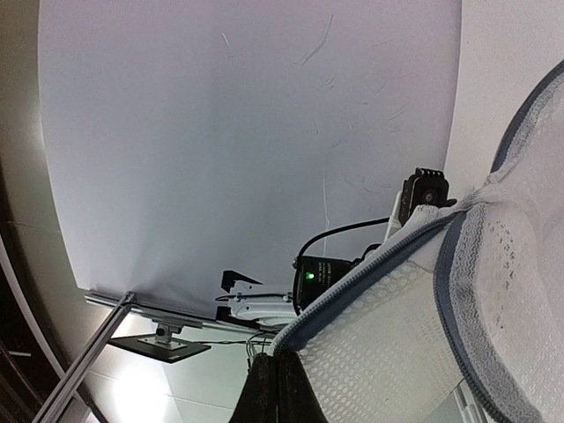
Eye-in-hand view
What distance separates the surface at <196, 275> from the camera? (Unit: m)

0.722

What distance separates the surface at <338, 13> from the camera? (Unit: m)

0.468

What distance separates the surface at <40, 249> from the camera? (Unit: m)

1.231

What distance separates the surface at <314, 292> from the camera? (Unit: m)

0.307

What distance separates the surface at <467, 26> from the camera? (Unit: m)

0.407

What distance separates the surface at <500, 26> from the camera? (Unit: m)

0.310

